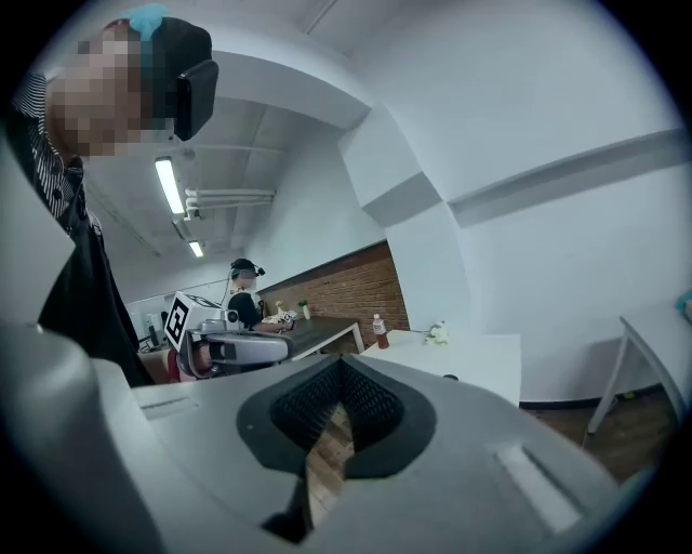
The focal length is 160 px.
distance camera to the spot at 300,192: 135.2 cm
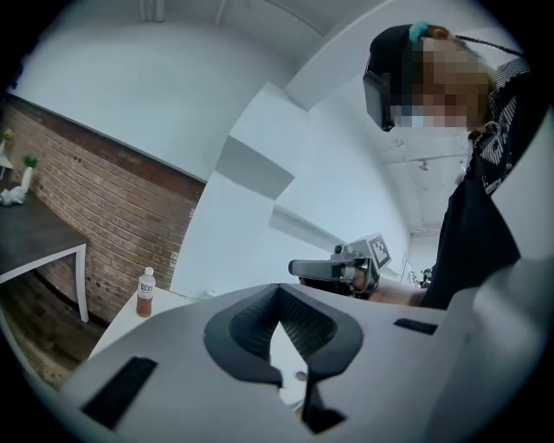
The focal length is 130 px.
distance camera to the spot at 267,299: 8.8 cm
